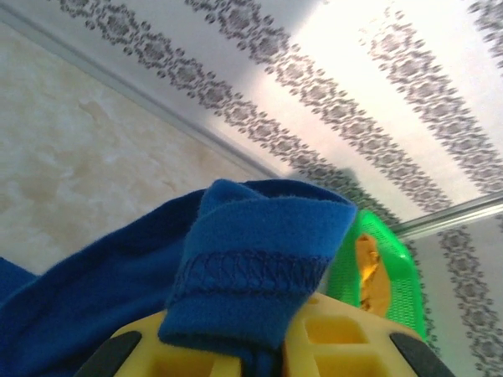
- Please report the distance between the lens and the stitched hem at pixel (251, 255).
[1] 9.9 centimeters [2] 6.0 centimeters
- [2] 6.0 centimeters
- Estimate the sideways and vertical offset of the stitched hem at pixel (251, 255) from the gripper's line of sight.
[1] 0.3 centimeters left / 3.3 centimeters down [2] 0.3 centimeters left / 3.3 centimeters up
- [2] 0.3 centimeters left / 3.3 centimeters up
